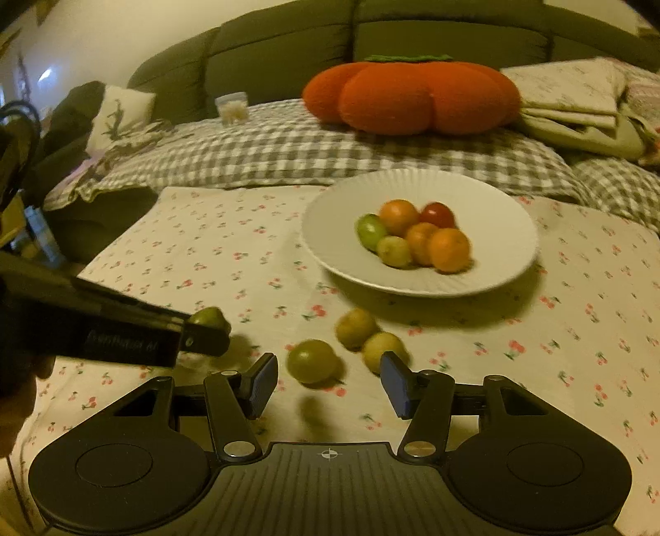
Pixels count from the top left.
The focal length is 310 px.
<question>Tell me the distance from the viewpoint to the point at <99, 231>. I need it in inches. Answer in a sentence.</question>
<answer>From the lens, the point at <99, 231> is about 29.6 inches away.</answer>
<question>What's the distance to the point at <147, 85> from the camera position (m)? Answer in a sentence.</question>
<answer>The point at <147, 85> sits 0.969 meters from the camera.</answer>
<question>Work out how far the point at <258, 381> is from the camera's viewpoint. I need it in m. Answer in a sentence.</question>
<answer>The camera is separated from the point at <258, 381> by 0.103 meters.</answer>
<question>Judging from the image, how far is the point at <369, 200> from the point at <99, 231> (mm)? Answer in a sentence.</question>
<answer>From the point at <369, 200> to the point at <99, 231> it is 882 millimeters.</answer>
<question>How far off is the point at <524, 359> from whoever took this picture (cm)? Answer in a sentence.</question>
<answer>The z-distance from the camera to the point at <524, 359> is 17.7 centimeters.</answer>
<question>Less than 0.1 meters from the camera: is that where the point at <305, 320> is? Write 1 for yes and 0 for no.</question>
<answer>0</answer>
